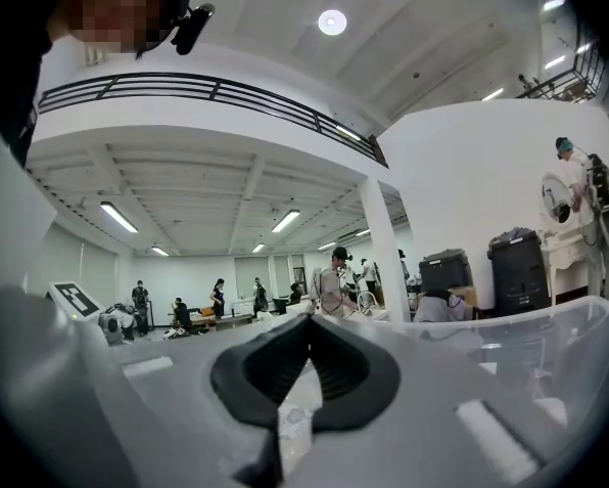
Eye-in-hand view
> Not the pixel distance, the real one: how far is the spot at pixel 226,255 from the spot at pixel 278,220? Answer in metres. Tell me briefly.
2.94m or so.
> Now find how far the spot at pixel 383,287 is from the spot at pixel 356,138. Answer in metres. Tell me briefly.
Close to 2.86m.
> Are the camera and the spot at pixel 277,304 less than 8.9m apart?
Yes
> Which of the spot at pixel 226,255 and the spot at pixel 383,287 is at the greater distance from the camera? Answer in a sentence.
It's the spot at pixel 226,255.
